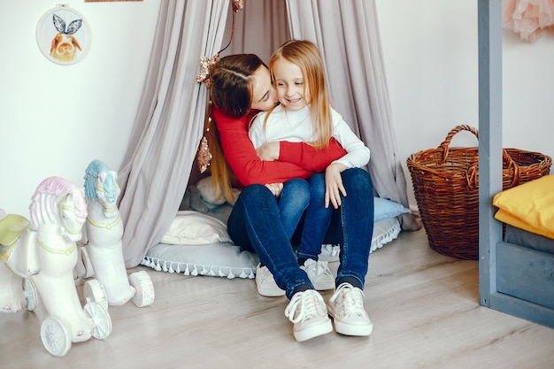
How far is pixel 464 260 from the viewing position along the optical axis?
240 centimetres

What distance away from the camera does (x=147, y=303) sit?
2.08 metres

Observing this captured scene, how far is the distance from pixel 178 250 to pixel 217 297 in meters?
0.34

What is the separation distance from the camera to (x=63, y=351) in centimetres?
175

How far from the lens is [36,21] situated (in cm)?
271

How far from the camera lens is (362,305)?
6.02ft

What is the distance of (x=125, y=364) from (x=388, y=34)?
2.02 metres

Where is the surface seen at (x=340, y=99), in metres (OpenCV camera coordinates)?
(0.25, -0.34, 2.65)

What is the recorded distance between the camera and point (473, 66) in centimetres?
272

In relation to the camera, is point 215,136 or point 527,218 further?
point 215,136

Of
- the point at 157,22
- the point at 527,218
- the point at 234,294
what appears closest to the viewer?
the point at 527,218

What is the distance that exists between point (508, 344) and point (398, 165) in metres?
1.13

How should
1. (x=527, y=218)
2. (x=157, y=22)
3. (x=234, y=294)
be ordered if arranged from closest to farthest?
1. (x=527, y=218)
2. (x=234, y=294)
3. (x=157, y=22)

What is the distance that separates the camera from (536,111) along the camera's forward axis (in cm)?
253

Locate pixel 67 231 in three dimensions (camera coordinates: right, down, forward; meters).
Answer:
(-0.55, 0.12, 1.74)

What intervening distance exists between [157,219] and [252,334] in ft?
2.49

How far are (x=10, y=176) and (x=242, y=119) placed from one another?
1.07 m

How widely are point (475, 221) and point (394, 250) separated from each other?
1.13 feet

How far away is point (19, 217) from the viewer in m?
1.99

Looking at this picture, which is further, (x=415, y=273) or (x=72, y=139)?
(x=72, y=139)

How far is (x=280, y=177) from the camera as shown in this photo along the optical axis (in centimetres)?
229

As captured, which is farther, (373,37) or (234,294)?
(373,37)

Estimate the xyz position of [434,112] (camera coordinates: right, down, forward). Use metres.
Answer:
(0.69, -0.32, 2.93)
